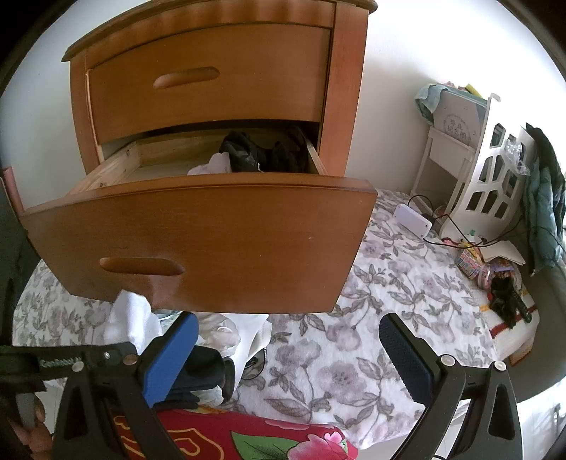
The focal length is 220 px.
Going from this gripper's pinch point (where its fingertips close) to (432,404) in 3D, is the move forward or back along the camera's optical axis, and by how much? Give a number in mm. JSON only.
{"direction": "back", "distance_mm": 87}

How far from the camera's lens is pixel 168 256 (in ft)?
0.511

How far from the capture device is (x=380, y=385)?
264 millimetres

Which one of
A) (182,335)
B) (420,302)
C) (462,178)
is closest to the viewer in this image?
(182,335)

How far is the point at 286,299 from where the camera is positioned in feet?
0.665

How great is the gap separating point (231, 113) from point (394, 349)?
0.313 meters

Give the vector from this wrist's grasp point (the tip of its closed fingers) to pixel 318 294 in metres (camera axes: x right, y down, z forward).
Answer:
(0.028, 0.006, 0.070)

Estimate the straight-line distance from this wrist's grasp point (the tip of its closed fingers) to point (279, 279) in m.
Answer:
0.054

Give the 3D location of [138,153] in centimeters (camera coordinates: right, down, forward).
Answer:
(-32.0, -20.7, 35.5)

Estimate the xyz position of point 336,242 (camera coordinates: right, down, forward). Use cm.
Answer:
(3.6, -0.5, 15.6)

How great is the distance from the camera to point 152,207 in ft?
0.410

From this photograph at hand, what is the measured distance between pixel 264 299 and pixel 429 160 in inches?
31.22

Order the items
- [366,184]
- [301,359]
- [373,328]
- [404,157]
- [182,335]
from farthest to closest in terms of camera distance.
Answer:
[404,157] → [373,328] → [301,359] → [366,184] → [182,335]

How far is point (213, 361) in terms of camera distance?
0.682 feet

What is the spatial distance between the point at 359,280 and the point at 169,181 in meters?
0.381

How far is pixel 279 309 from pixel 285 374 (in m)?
0.137

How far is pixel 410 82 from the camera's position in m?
0.462

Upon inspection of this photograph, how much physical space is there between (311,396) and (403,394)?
150mm

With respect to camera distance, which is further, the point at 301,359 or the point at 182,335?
the point at 301,359

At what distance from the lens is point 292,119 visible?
26.2 cm

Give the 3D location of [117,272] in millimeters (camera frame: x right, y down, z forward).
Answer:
(-168, 23, 167)

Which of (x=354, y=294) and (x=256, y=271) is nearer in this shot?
(x=256, y=271)

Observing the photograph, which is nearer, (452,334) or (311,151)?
(311,151)

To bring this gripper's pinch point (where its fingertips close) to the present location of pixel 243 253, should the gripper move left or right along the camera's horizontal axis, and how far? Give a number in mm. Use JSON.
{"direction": "left", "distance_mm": 33}

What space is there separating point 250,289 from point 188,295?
6.5 centimetres

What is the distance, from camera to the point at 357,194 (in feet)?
0.424

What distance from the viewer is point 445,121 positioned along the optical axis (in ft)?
1.511
